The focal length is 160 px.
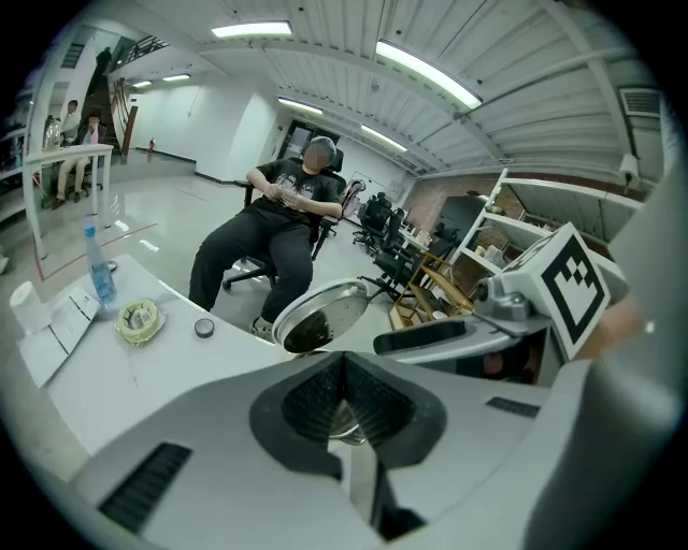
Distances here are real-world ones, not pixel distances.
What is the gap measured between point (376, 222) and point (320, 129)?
3605mm

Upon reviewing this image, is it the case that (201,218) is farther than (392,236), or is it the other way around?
(392,236)

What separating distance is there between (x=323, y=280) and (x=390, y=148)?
425.9cm

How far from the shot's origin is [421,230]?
3167 mm

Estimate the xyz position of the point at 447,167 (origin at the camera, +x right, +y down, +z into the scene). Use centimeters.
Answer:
(273.4, -278.7, 332.3)

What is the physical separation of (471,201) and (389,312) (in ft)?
5.989

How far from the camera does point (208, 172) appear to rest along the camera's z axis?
115.78 inches

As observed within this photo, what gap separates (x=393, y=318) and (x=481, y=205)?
1738mm

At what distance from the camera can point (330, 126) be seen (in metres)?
3.680

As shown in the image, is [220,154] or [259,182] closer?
[259,182]

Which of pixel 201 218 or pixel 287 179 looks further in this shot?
pixel 201 218

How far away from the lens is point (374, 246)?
3855 millimetres

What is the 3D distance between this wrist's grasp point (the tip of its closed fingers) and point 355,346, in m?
1.191

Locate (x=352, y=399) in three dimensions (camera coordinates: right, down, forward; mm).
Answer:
(6, 80, 89)

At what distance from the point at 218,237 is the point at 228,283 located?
0.521m

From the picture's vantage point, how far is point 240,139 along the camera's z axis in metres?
2.792

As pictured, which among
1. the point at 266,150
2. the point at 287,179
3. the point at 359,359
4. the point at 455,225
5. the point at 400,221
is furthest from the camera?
the point at 266,150

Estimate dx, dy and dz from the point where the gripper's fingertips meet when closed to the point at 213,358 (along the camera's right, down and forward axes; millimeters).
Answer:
(-337, 162, 214)

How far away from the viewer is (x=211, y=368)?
11.84 inches

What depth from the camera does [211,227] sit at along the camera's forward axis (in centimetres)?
156.8

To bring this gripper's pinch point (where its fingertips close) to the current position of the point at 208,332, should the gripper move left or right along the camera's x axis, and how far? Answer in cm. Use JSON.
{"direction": "left", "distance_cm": 37.0}

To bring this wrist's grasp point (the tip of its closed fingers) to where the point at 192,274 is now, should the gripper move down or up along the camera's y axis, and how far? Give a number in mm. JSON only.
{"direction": "up", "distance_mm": 52}

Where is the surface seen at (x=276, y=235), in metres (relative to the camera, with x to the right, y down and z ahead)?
(-0.353, -0.209, 0.832)

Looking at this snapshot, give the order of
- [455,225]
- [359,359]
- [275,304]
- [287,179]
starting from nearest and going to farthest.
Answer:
[359,359] → [275,304] → [287,179] → [455,225]

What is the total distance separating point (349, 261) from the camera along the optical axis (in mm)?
2563

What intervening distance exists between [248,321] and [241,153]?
446.2 cm

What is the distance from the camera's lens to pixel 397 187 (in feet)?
14.741
